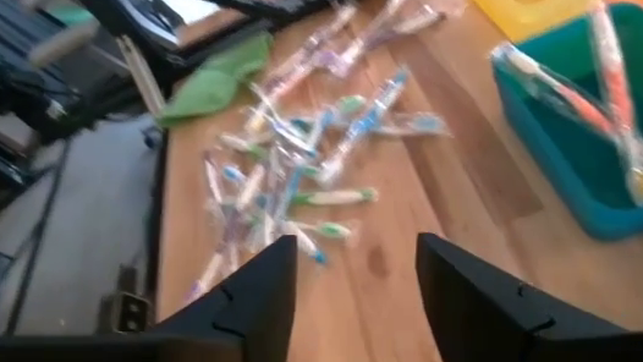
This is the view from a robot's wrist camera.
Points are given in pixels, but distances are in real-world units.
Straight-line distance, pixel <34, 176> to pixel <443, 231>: 282.7 centimeters.
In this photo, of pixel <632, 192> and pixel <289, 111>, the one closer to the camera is pixel <632, 192>.
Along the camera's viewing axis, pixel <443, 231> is 35.5 centimeters out.
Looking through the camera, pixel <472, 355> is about 7.5 centimeters away.
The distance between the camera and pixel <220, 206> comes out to 45.3 centimeters.
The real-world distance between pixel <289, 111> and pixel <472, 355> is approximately 46.8 centimeters.
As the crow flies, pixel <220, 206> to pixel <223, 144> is 11.2 centimeters.
